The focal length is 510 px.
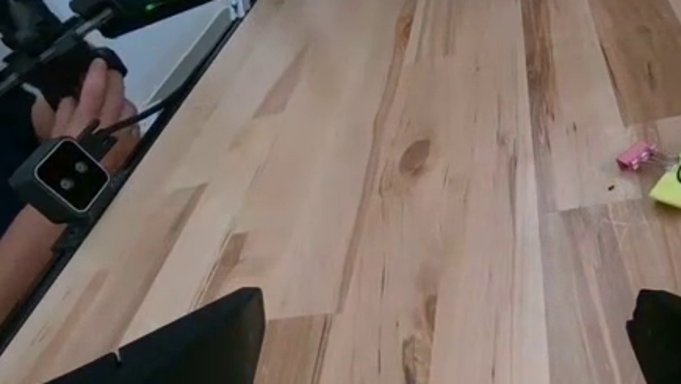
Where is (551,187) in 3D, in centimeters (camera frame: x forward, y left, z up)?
(22.7, -9.9, 0.2)

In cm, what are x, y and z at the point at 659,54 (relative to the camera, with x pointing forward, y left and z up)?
(26.1, -17.4, 7.6)

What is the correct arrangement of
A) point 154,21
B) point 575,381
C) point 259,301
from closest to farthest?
point 259,301 < point 575,381 < point 154,21

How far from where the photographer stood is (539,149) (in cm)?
24.9

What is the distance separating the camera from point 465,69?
334mm

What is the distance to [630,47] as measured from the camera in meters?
0.276

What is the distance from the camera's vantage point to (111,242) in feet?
1.202

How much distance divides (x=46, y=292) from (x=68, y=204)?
0.062 meters

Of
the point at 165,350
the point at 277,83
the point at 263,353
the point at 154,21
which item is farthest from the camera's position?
the point at 154,21

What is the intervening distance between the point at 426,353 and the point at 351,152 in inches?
6.10

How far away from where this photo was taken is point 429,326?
203mm

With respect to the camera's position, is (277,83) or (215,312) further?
(277,83)

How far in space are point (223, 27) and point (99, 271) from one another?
38.1cm

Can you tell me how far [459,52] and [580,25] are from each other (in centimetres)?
8.1

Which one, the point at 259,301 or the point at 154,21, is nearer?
the point at 259,301

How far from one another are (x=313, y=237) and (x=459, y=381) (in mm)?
120

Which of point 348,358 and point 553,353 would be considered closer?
point 553,353

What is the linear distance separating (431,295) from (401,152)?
10.7 cm

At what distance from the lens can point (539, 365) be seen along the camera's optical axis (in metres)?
0.170

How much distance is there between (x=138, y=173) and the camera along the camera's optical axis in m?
0.429

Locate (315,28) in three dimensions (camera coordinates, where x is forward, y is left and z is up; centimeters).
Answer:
(50.1, 2.2, 15.5)

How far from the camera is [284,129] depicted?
1.244 feet

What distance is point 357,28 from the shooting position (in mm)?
458
